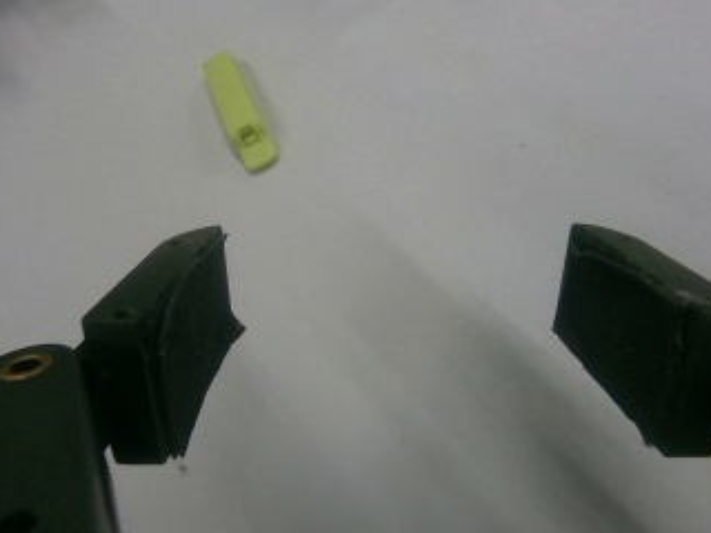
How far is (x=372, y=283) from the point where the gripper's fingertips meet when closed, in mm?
36

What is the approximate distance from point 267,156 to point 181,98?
0.06 m

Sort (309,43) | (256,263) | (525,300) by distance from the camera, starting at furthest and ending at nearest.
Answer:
1. (309,43)
2. (256,263)
3. (525,300)

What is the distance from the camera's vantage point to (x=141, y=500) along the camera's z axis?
5.21 inches

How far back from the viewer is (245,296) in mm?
157

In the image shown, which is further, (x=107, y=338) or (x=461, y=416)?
(x=461, y=416)

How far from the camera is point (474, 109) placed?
0.17 meters

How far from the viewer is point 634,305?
77 mm

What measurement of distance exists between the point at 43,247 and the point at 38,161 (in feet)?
0.17

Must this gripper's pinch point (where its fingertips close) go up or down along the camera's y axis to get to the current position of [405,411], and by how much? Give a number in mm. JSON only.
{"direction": "down", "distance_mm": 32}

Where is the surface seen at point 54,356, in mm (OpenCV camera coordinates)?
(-43, 13, 69)

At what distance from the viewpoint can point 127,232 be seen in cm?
18.3

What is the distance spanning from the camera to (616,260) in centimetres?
8.1

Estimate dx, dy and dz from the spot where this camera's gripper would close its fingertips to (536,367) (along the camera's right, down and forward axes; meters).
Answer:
(0.037, 0.020, 0.011)

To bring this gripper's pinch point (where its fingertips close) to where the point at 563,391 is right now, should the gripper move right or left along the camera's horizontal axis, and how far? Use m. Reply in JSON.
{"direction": "right", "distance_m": 0.042}

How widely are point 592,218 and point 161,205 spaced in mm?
150

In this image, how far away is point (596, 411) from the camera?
115mm

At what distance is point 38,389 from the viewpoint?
63 mm

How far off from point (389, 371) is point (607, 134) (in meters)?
0.10

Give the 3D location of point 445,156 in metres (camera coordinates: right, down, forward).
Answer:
(0.030, -0.037, 0.163)

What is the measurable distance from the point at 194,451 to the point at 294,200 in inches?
3.40

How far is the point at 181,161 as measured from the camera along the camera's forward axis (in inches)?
7.64

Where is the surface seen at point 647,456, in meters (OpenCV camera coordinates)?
(0.067, 0.043, 0.109)

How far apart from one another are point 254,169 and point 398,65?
0.07 m

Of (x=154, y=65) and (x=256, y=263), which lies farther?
(x=154, y=65)

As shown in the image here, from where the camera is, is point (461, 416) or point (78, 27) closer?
point (461, 416)

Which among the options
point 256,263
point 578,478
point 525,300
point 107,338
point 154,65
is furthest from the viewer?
point 154,65
